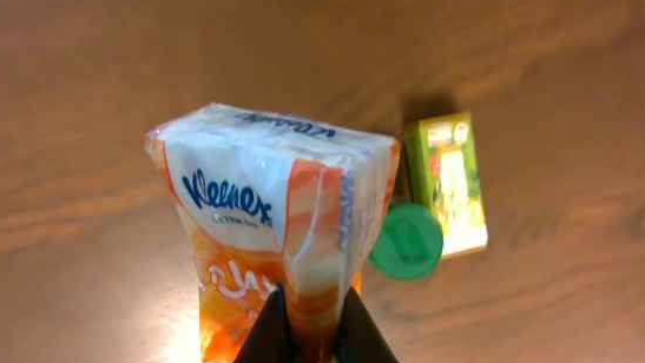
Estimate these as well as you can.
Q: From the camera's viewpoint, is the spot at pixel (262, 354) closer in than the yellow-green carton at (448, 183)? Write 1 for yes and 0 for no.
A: 1
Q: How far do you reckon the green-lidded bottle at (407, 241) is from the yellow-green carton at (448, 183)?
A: Approximately 2.9 inches.
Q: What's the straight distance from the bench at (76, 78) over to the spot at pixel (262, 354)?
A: Just about 14.8 inches.
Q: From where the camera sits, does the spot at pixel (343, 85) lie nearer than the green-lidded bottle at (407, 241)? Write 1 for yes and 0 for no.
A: 0
